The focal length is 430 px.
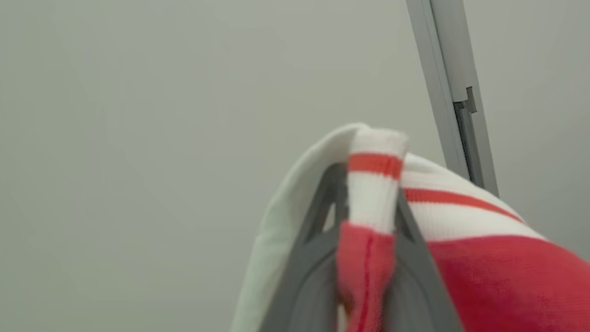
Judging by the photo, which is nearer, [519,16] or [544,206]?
[519,16]

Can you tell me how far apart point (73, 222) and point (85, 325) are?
4.80 inches

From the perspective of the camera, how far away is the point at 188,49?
450 mm

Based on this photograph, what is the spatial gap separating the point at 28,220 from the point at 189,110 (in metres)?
0.196

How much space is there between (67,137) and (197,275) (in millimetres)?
198

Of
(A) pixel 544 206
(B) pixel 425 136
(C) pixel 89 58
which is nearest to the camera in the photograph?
(C) pixel 89 58

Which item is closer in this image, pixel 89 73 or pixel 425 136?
pixel 89 73

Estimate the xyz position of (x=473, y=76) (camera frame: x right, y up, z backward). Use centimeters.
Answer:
(21.9, 11.0, -49.3)

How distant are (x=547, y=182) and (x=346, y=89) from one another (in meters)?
0.316

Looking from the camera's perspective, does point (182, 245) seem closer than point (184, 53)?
No

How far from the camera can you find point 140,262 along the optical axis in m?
0.504

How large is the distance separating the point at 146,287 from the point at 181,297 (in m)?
0.039

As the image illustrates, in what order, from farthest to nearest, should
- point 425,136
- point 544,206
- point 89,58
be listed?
point 544,206 > point 425,136 > point 89,58

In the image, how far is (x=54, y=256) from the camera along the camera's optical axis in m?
0.492

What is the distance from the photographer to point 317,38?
1.508 ft

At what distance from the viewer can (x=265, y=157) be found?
1.599ft

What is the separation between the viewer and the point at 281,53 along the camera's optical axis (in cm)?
46.0

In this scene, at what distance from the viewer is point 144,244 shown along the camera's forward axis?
0.499 meters

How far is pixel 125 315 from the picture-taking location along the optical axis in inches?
20.46

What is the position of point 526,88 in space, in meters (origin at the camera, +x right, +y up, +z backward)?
(0.294, 0.098, -0.500)

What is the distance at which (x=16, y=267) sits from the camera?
49.1 cm

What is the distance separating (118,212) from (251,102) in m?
0.180

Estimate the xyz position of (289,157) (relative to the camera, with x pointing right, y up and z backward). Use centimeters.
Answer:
(-0.5, 0.8, -48.9)
